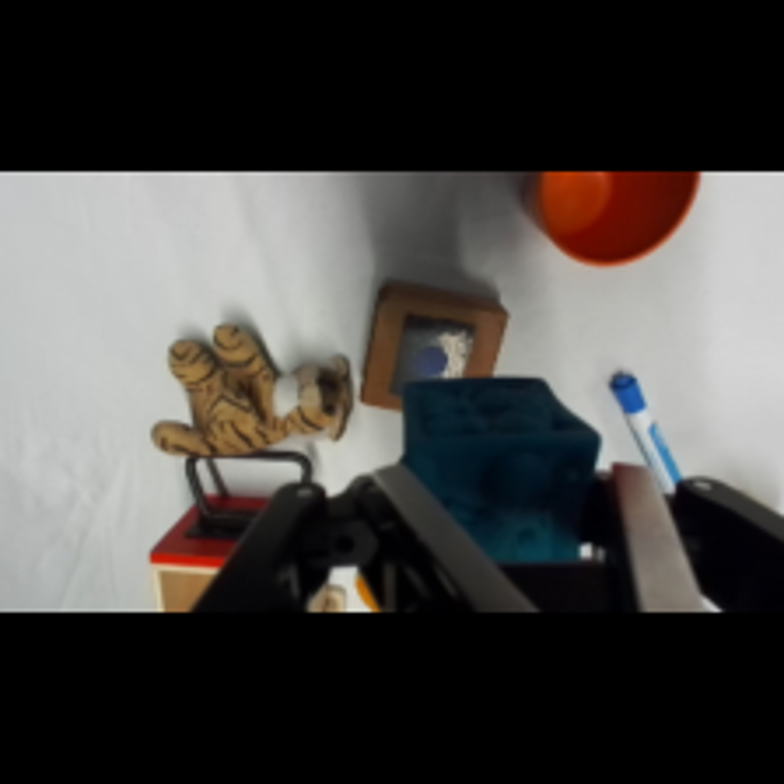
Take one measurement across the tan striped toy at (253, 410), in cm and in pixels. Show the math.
Real size ~ 8.0 cm
Edge pixels: (253, 341), (253, 449)
Size in pixels = 449 - 341 = 108 px
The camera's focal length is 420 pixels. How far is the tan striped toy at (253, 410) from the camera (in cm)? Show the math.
Depth = focal length * real size / size in pixels = 420 * 8.0 / 108 = 31.1 cm
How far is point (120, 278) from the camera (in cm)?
32.4
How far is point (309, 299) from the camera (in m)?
0.32
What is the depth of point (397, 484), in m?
0.10
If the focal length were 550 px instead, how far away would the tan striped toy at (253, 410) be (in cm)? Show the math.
Depth = focal length * real size / size in pixels = 550 * 8.0 / 108 = 40.7 cm
